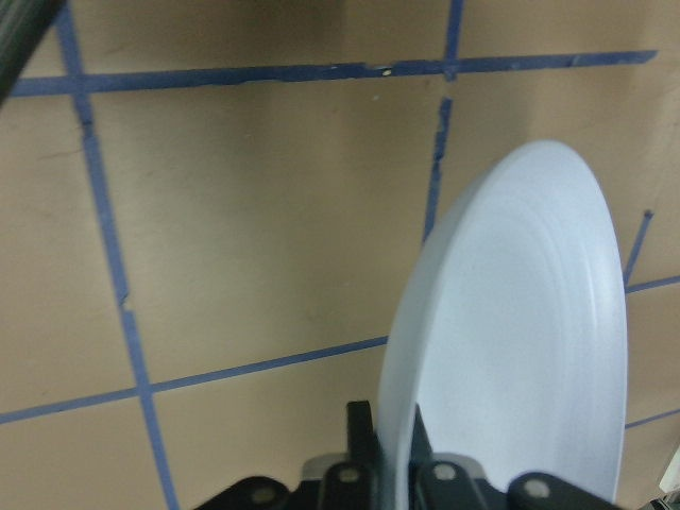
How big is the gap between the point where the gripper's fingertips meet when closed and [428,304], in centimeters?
4.5

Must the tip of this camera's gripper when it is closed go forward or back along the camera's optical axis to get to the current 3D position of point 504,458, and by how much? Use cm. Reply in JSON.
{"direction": "forward", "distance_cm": 7.9}

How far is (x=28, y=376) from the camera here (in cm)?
34.2

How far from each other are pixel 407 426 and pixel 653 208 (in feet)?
1.510

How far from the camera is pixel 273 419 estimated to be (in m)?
0.438

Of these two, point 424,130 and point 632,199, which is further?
point 632,199

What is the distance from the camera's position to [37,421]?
361mm

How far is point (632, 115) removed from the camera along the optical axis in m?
0.414

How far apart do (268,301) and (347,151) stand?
13.0 centimetres

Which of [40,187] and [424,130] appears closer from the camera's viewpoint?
[40,187]

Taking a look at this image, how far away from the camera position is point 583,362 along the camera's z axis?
0.249 metres

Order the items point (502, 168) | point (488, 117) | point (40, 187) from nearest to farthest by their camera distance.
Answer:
1. point (502, 168)
2. point (40, 187)
3. point (488, 117)

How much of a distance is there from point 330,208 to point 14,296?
216 mm

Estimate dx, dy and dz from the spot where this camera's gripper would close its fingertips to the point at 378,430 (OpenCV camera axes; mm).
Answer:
(-2, -10, -24)

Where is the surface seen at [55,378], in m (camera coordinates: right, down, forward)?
(-0.206, 0.089, 0.350)

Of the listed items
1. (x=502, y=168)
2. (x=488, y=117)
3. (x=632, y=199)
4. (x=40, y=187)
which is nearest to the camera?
(x=502, y=168)

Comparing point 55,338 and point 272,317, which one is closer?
point 55,338

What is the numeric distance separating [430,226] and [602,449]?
7.78 inches

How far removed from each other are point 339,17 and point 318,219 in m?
0.135

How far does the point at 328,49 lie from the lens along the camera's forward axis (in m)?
0.308

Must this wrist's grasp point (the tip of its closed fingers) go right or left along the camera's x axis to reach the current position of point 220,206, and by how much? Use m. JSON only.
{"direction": "left", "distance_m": 0.096}

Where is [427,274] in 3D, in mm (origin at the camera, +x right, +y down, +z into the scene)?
(31, 8, 181)

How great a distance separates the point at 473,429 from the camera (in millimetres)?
231

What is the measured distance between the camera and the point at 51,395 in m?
0.355

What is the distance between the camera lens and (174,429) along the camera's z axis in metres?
0.407

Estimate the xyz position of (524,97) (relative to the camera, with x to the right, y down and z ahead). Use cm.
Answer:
(13.6, -11.9, 37.1)

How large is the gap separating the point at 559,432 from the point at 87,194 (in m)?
0.295
